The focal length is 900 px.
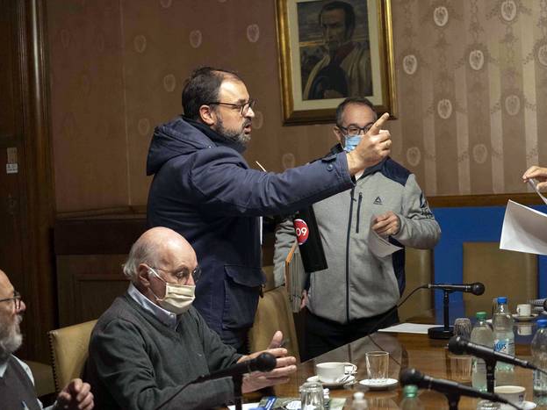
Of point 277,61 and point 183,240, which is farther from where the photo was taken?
point 277,61

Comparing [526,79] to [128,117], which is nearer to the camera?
[526,79]

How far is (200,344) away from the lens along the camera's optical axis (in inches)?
105

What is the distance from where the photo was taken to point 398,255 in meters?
3.74

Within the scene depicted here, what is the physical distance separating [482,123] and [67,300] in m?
2.70

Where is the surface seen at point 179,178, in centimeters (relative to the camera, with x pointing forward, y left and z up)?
(279, 29, 8)

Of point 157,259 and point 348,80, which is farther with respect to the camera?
point 348,80

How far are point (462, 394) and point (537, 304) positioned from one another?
93.3 inches

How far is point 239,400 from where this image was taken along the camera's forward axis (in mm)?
1813

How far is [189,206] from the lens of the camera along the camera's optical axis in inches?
112

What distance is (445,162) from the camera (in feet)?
17.4

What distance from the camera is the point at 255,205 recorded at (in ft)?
8.73

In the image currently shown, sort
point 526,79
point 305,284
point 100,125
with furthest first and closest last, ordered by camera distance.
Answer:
point 100,125 > point 526,79 > point 305,284

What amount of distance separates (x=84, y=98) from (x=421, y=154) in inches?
89.0

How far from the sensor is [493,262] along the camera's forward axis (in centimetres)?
431

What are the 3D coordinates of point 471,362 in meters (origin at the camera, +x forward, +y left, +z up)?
(2.60, -0.57, -0.45)

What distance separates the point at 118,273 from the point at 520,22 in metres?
2.72

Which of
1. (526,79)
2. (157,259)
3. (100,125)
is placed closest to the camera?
(157,259)

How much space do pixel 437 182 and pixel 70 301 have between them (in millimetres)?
2330

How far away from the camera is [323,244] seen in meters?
3.72

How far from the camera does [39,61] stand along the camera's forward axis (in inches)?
220

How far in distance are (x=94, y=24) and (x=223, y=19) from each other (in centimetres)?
90

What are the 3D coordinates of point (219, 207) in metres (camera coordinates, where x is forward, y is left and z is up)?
(2.73, 0.16, -0.01)
